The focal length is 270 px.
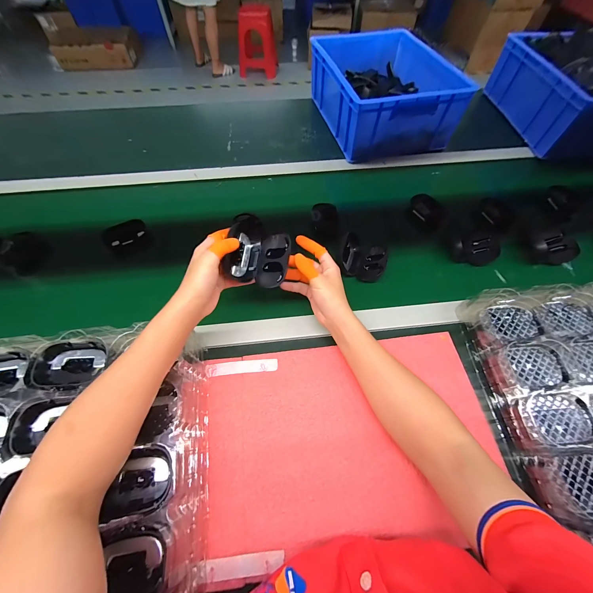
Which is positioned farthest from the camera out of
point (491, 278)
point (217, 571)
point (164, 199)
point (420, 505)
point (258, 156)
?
point (258, 156)

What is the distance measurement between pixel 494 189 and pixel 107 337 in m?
1.06

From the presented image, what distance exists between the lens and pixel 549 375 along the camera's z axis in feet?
1.32

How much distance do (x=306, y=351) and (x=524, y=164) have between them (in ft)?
2.93

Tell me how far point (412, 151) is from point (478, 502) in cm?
76.0

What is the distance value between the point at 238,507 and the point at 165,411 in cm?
15.5

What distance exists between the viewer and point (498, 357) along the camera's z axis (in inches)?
16.26

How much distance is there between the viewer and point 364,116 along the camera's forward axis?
2.012ft

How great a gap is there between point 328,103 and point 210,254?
0.69m

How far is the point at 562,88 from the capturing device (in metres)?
0.65

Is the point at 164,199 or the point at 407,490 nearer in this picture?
the point at 407,490

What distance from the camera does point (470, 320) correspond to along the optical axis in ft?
1.50

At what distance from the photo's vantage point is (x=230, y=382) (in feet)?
1.38

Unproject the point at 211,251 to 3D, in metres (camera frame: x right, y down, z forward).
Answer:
(-0.109, -0.058, 0.344)

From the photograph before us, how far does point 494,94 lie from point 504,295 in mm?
817

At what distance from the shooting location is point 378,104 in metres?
0.60

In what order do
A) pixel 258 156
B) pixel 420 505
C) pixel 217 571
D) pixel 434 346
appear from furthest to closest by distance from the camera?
pixel 258 156, pixel 434 346, pixel 420 505, pixel 217 571

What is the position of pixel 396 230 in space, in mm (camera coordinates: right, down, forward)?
(240, -158, 644)

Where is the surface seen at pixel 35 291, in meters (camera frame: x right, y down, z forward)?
(-0.529, -0.010, 0.542)

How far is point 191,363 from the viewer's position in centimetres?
38.2

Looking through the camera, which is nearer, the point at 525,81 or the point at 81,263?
the point at 81,263

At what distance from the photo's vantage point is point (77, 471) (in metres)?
0.24
